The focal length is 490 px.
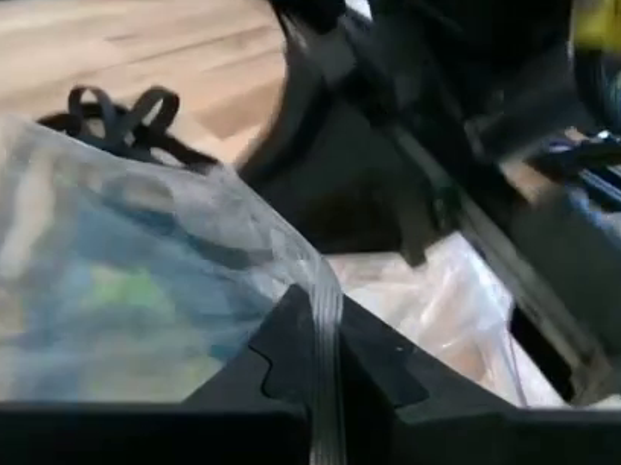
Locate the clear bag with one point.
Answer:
(323, 301)

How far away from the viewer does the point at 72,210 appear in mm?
300

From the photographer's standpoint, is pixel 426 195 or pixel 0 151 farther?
pixel 0 151

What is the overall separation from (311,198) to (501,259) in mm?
63

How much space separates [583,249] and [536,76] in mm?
52

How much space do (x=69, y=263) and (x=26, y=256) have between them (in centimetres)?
2.6

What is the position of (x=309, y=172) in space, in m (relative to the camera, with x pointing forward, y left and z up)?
(0.157, 0.001, 0.019)

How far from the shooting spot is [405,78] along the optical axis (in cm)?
14.1

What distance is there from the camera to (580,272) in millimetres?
105

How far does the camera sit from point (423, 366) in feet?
0.228

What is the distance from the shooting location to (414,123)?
140 mm

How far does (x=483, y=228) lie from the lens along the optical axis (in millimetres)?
122

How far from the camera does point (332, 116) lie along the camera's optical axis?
15.0 centimetres

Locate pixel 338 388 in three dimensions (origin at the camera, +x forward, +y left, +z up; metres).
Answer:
(0.081, -0.004, -0.025)

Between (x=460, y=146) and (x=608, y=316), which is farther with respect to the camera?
(x=460, y=146)

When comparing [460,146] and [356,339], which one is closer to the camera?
[356,339]

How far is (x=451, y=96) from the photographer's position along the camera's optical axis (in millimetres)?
138
